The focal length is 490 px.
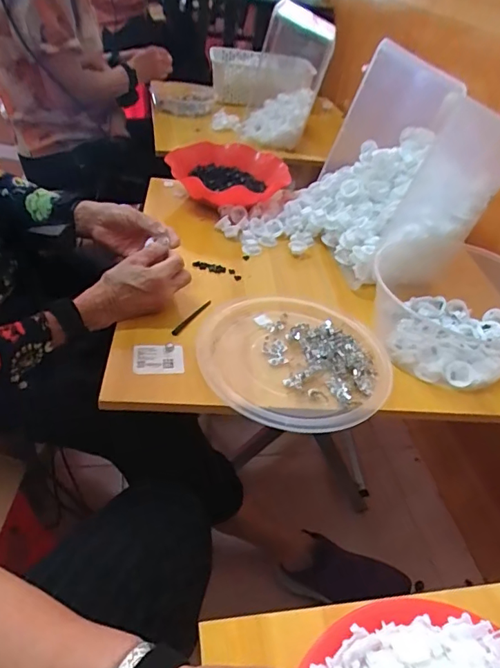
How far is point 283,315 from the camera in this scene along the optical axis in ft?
2.177

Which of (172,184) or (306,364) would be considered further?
(172,184)

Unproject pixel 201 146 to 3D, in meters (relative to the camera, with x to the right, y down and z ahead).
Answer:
(-0.096, -0.369, 0.960)

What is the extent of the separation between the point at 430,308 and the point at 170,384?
0.396 meters

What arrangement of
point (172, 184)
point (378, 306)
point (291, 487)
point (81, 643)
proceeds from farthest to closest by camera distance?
1. point (291, 487)
2. point (172, 184)
3. point (378, 306)
4. point (81, 643)

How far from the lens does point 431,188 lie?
69.5cm

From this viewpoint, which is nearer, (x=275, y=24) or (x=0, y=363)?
(x=0, y=363)

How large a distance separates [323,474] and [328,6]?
1575mm

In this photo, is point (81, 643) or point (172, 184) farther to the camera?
point (172, 184)

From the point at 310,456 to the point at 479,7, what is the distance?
1116 millimetres

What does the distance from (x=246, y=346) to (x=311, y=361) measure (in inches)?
3.28

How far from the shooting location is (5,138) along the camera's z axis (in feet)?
4.471

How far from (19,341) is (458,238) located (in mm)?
622

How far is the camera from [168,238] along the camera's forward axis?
26.21 inches

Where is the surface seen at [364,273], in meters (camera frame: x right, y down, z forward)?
(0.175, -0.092, 0.739)

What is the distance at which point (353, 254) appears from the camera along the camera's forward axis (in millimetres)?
755

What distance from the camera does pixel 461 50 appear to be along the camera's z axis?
128.8 centimetres

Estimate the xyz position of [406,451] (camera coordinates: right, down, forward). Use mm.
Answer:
(372, 278, 1156)

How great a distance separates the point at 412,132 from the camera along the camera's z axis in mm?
871

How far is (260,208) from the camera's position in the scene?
887mm

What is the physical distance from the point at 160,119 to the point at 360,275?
830 millimetres

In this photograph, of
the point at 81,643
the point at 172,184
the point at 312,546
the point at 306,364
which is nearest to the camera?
the point at 81,643

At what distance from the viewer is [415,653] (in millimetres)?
343
